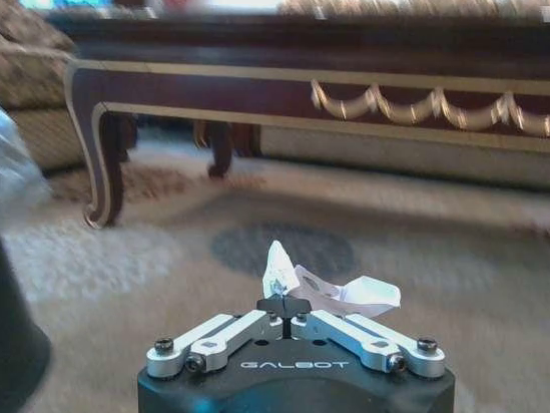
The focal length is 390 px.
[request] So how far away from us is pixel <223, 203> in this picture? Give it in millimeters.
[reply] 1311 millimeters
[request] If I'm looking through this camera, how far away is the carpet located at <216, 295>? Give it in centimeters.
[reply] 73.4 centimeters
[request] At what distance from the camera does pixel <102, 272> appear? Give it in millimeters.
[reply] 787 millimeters
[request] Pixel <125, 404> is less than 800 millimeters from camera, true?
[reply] yes
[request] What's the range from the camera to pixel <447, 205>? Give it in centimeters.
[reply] 147.6 centimeters
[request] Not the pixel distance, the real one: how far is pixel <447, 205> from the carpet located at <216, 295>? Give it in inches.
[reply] 42.1 inches
